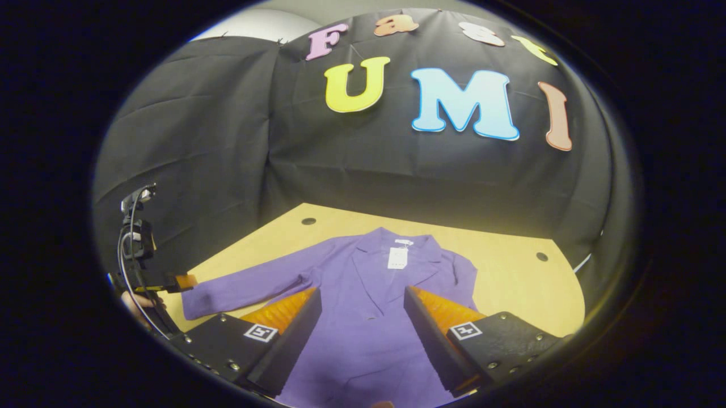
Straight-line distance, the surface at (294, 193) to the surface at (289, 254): fifty-one centimetres.
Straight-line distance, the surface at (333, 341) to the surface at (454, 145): sixty-four centimetres.
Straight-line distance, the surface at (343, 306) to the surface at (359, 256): seventeen centimetres.
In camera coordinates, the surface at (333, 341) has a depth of twenty centimetres.
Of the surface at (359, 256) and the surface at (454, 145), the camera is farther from the surface at (454, 145).
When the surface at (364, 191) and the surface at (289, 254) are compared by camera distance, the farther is the surface at (364, 191).
